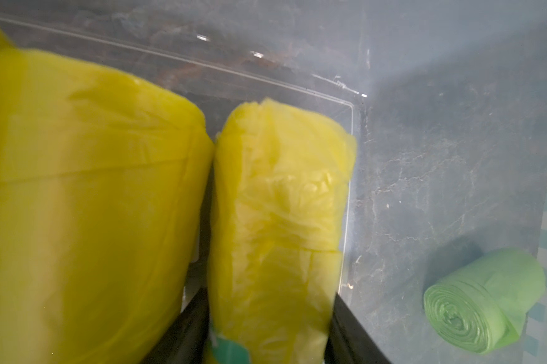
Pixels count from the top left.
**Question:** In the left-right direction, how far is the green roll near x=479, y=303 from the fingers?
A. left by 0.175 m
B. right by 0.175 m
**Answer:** B.

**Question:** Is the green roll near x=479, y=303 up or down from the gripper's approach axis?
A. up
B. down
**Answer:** B.

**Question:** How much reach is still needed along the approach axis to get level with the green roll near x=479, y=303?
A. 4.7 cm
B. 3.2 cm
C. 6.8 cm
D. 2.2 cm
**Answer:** A.

